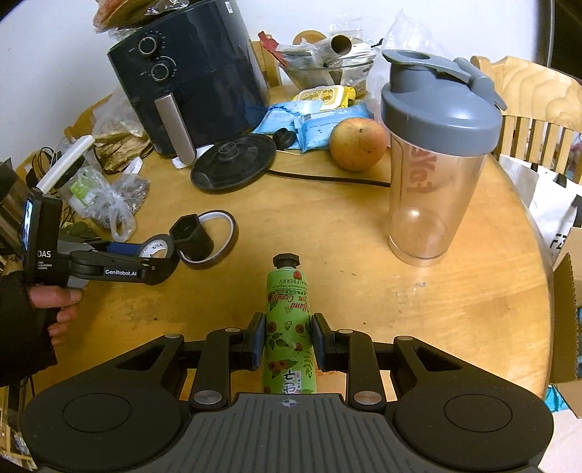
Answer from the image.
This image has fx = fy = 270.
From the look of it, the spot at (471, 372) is 6.1 cm from the camera.
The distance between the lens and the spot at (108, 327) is 30.8 cm.
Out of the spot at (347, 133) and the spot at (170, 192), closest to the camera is the spot at (347, 133).
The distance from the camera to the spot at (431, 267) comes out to 26.2 cm.
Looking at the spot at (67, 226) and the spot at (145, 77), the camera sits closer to the spot at (145, 77).
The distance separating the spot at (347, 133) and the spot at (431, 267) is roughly 19.2 cm.
